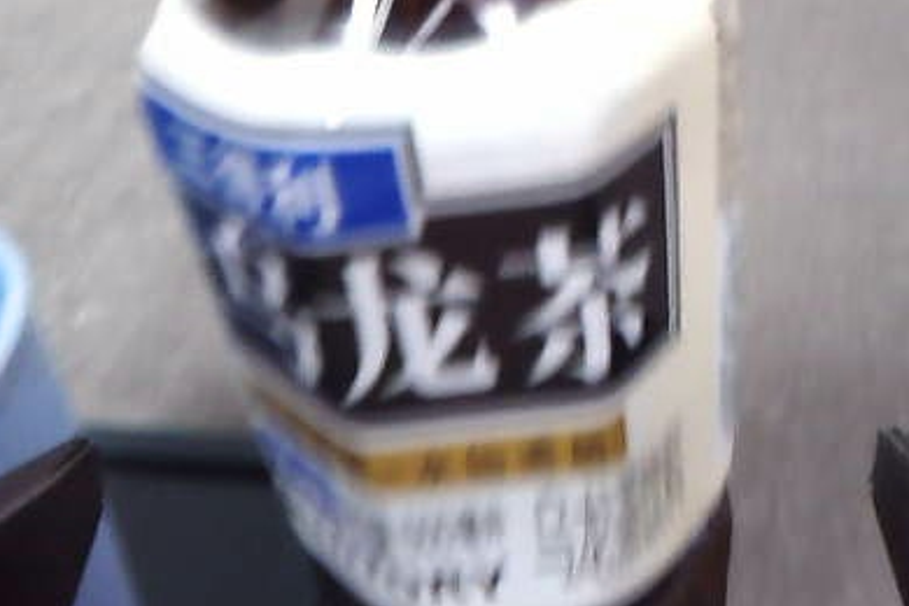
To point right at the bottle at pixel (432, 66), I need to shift 6 mm to the left and 50 mm up.
